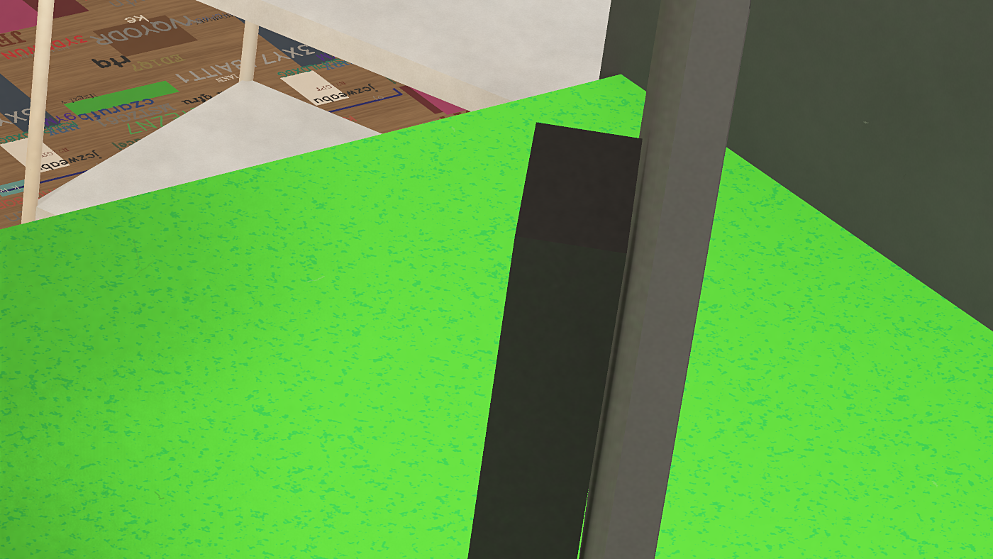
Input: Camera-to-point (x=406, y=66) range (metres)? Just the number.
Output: 2.06
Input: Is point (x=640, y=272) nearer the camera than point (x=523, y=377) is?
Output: yes
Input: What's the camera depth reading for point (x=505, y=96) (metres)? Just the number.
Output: 2.03
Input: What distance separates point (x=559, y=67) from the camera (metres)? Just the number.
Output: 2.07
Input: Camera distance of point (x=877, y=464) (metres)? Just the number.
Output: 1.39
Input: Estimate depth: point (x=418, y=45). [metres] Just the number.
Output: 2.07
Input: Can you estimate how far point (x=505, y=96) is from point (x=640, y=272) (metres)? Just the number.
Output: 1.26
